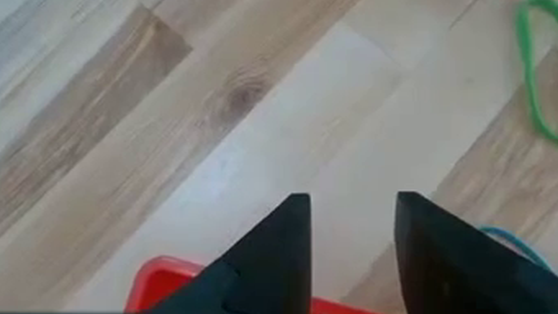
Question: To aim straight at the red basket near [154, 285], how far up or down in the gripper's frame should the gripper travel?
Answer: down: 52 millimetres

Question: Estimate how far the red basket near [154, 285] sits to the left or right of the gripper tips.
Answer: left: 61 millimetres

